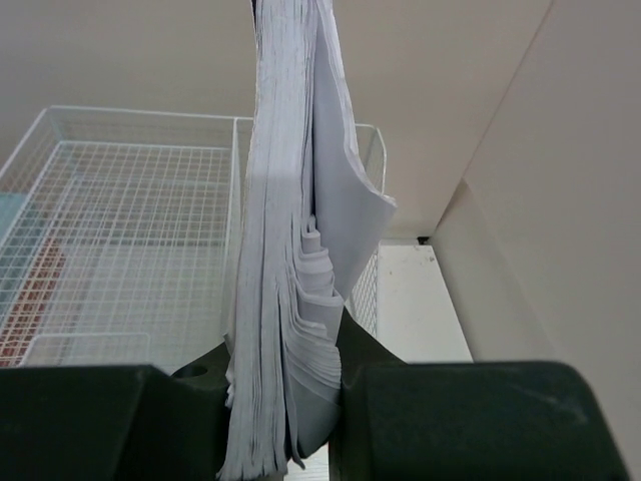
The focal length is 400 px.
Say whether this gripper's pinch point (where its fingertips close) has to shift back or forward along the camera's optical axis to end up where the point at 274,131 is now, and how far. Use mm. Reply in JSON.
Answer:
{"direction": "back", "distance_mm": 75}

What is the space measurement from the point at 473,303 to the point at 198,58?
0.513m

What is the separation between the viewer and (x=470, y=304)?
62.2cm

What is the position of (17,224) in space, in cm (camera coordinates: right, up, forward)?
(-36.8, 2.2, 47.2)

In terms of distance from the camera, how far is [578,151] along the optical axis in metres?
0.415

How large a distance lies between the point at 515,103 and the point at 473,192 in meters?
0.148

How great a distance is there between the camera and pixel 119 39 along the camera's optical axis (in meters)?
0.432

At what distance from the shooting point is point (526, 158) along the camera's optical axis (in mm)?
496

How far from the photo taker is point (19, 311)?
0.497 metres

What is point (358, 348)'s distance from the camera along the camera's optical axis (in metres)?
0.086

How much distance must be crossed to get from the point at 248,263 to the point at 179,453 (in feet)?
0.135

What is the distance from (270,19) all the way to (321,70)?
14 mm

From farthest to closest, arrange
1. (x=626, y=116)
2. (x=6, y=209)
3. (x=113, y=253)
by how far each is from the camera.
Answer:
(x=113, y=253)
(x=6, y=209)
(x=626, y=116)

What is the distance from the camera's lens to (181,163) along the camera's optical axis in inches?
21.69

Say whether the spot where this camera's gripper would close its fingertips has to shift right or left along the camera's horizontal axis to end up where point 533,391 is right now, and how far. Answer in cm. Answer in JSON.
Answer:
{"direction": "right", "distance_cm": 2.3}

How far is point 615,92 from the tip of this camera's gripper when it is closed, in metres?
0.396

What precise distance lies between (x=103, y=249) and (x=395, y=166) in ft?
1.562

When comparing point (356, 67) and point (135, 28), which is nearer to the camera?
point (135, 28)

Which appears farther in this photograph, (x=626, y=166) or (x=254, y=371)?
(x=626, y=166)

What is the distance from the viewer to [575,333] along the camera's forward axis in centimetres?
41.8

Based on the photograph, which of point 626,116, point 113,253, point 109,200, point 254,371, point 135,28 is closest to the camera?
point 254,371

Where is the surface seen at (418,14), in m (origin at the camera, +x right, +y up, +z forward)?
(0.107, 0.256, 0.439)

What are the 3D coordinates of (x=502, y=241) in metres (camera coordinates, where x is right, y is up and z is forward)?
(0.249, 0.003, 0.545)

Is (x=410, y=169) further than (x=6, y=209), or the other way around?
(x=410, y=169)

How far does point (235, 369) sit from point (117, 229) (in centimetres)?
64.4

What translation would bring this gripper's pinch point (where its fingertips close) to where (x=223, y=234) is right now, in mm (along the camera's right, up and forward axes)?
(-161, 33, 518)

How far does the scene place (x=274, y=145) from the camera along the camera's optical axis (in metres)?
0.074
